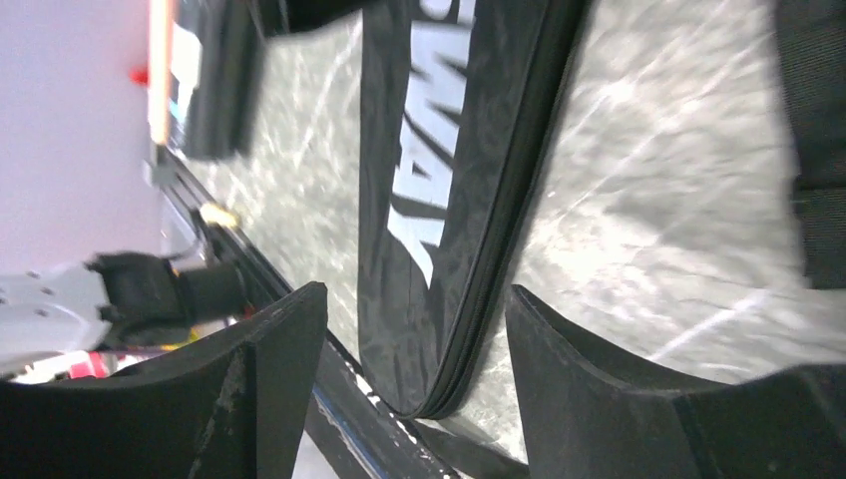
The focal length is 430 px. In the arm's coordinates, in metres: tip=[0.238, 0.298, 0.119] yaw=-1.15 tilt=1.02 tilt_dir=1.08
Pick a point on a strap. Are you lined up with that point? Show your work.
Strap: at (815, 130)
Spot straight below the gripper: (564, 254)
Gap right in the image ≈ 0.093 m
Gap up in the image ≈ 0.055 m
Image right, in the arm's axes = (cos(yaw), sin(yaw)) = (cos(-1.15), sin(-1.15)) = (0.408, -0.913)
Image up, in the arm's axes = (-sin(yaw), cos(yaw)) = (0.913, 0.408)
Move = gap right * image right + gap up * image up = 0.093 * (0.408, -0.913) + 0.055 * (0.913, 0.408) = (0.088, -0.062) m
New position = tip + move = (0.238, 0.298) + (0.088, -0.062) = (0.326, 0.236) m
Distance to move = sqrt(0.088^2 + (-0.062)^2) = 0.108 m
Lined up (within 0.02 m)? 0.108 >= 0.02, so no
